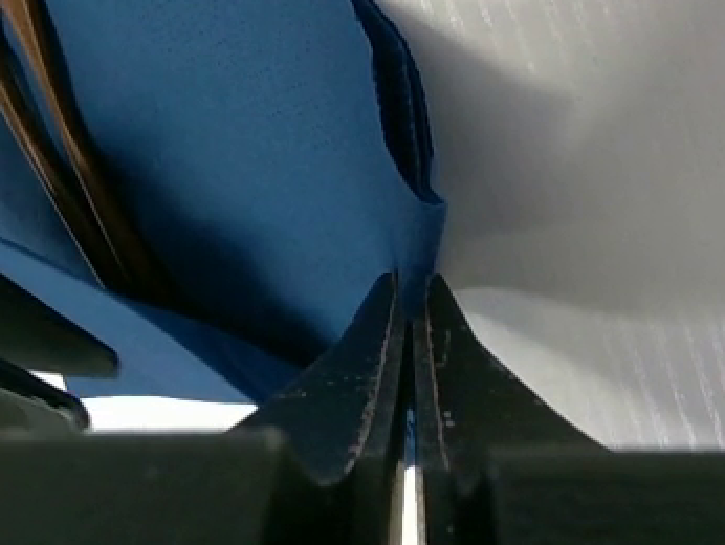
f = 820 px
**Question:** What's farther from the viewpoint: the spot at pixel (x=359, y=462) or the spot at pixel (x=411, y=97)?
Options: the spot at pixel (x=411, y=97) | the spot at pixel (x=359, y=462)
**Answer:** the spot at pixel (x=411, y=97)

**Question:** Depth check: which is nearer the camera, the spot at pixel (x=342, y=15) or the spot at pixel (x=491, y=430)?
Options: the spot at pixel (x=491, y=430) | the spot at pixel (x=342, y=15)
**Answer:** the spot at pixel (x=491, y=430)

**Question:** What is the true 3D distance from the spot at pixel (x=635, y=86) to the spot at pixel (x=411, y=97)?
Options: 0.166 metres | 0.037 metres | 0.079 metres
**Answer:** 0.037 metres

**Question:** Can you estimate how far the spot at pixel (x=466, y=367) is from the spot at pixel (x=491, y=430)?
**Answer:** 0.018 metres

